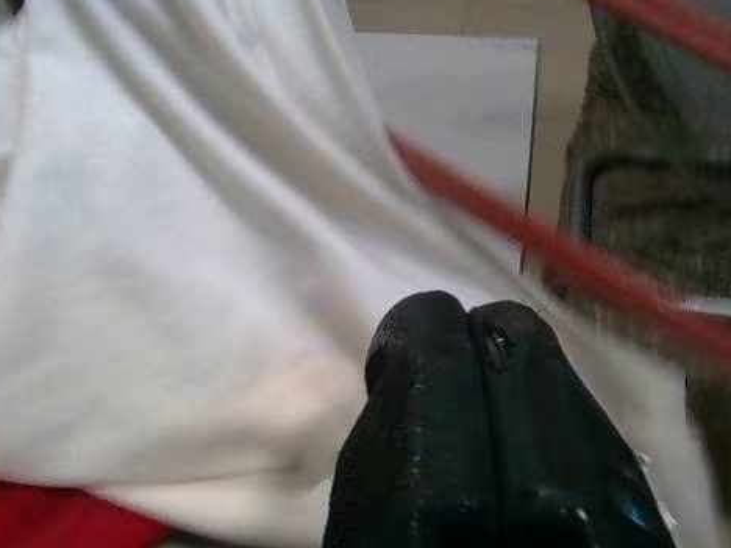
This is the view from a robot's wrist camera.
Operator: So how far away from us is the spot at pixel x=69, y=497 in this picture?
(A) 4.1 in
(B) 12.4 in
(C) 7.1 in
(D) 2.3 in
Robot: C
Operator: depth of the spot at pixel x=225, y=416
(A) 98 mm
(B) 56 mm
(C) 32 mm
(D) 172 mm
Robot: D
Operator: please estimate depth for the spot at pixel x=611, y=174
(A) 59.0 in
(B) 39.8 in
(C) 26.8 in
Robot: C
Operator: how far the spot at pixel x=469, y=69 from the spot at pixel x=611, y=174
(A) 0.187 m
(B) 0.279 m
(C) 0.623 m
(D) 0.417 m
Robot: D
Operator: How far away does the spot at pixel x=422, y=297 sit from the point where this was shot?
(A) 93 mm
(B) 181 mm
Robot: A
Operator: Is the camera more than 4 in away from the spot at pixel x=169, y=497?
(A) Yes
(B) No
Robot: A
